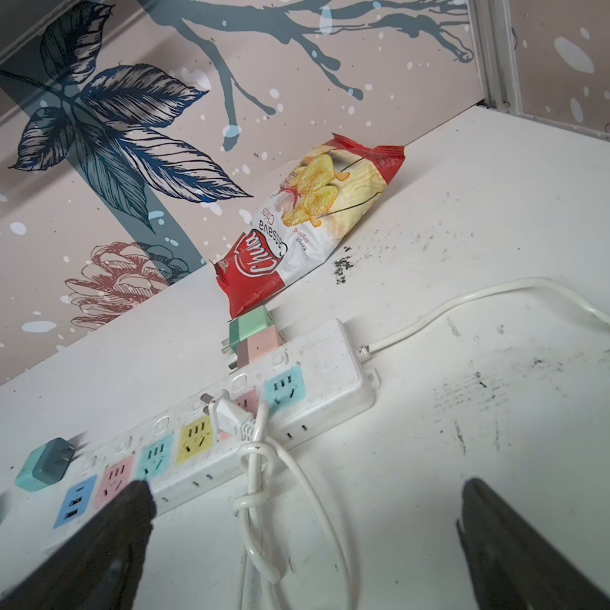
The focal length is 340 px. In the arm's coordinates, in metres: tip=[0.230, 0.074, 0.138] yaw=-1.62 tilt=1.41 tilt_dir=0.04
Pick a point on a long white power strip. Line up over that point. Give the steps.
Long white power strip: at (310, 365)
Going straight down, the gripper lands: below the image
Error right in the image ≈ -0.046 m
Error up in the image ≈ 0.145 m
Image right, in the arm's axes = (cos(yaw), sin(yaw)) = (cos(-1.62), sin(-1.62)) = (-0.049, -0.999)
Image up, in the arm's axes = (-sin(yaw), cos(yaw)) = (0.999, -0.049)
Move = error right · image right + error up · image up = -0.046 · (-0.049, -0.999) + 0.145 · (0.999, -0.049) = (0.147, 0.039) m
Goal = tip + move = (0.230, 0.074) + (0.147, 0.039) = (0.377, 0.113) m
Distance to move = √(0.147² + 0.039²) = 0.152 m
Lined up already (within 0.02 m)? 0.152 ≥ 0.02, so no
